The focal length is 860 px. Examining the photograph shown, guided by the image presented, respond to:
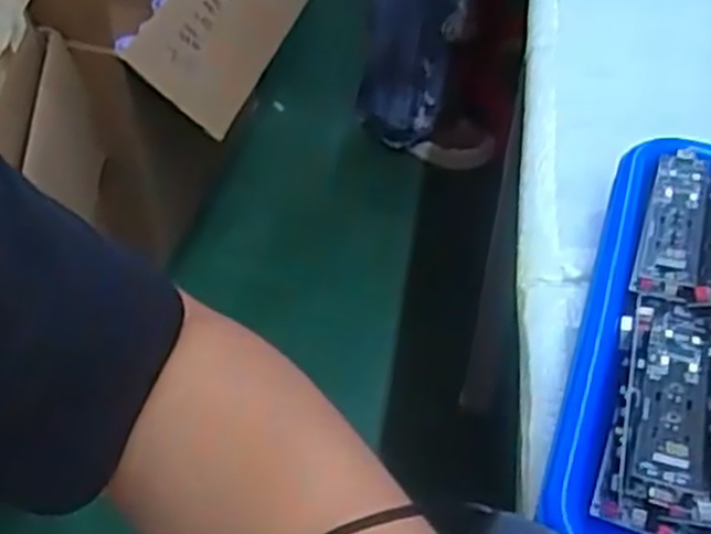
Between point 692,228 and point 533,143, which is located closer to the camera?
point 692,228

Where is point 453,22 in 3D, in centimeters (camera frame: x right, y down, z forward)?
(15.8, -39.5, 138.2)

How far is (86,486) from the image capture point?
30.6 centimetres

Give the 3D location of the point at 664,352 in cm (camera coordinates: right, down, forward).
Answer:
(12.8, 3.6, 36.0)

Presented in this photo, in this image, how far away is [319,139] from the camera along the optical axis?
5.616 feet

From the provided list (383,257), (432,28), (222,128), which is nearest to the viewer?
(222,128)

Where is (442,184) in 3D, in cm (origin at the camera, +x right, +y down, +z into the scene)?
(16.5, -15.6, 163.2)

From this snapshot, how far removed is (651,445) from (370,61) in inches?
51.92

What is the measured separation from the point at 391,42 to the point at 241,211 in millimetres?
542

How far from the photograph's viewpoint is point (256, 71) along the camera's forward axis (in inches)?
49.44

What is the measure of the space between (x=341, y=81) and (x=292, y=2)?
297 mm

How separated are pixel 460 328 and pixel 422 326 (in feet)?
0.264

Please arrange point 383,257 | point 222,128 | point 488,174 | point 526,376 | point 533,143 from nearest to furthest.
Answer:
1. point 526,376
2. point 533,143
3. point 222,128
4. point 488,174
5. point 383,257

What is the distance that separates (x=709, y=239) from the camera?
0.392 meters

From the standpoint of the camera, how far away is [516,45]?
1.594 m

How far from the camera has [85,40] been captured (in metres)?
1.105

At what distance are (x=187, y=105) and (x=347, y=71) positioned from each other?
52.6 centimetres

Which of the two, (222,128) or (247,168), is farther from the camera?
(247,168)

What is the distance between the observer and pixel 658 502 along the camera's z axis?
31.4 cm

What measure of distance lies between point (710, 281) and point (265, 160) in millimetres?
1469

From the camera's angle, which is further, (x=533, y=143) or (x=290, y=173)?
(x=290, y=173)

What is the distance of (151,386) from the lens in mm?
308

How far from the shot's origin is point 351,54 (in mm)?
1577
